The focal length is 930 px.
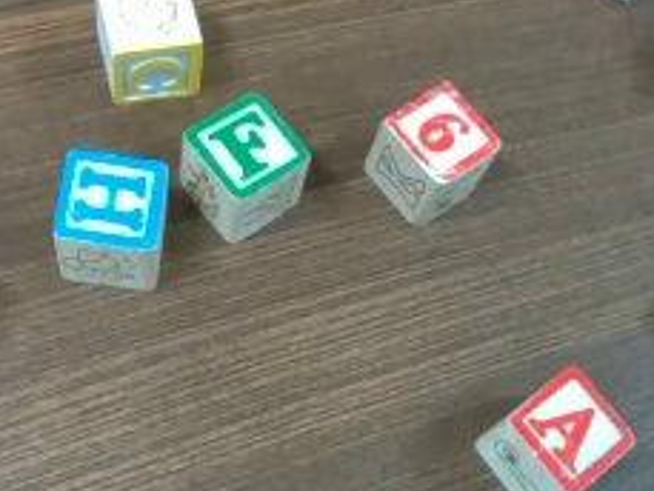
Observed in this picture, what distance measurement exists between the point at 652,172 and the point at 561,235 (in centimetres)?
4.9

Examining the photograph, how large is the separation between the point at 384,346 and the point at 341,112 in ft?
0.296

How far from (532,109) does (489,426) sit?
12.7 cm

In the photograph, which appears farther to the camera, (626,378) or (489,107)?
(489,107)

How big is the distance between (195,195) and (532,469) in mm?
138

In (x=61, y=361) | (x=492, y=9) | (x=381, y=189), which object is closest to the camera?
(x=61, y=361)

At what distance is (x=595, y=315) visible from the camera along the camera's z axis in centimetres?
32.0

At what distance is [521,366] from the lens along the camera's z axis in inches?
12.07

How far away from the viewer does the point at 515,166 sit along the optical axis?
343 millimetres

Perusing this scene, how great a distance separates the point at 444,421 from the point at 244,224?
0.090 m

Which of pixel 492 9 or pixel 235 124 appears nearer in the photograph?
pixel 235 124

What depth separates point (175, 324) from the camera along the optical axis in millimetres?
294

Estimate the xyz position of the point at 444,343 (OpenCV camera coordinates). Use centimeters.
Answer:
(3.9, 3.3, 30.6)

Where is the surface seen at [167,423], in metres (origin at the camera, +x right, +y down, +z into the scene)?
(-0.049, 0.055, 0.279)

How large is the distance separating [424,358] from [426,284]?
0.088 ft

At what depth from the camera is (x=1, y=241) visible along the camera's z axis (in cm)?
29.7

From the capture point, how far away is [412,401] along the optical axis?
295mm

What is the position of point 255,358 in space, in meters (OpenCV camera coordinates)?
(-0.023, 0.036, 0.293)

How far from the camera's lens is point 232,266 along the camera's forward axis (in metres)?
0.306

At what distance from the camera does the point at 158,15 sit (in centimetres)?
31.0

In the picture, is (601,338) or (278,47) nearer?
(601,338)

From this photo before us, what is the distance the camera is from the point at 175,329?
0.293m

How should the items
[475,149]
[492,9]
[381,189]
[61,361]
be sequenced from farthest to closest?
[492,9], [381,189], [475,149], [61,361]
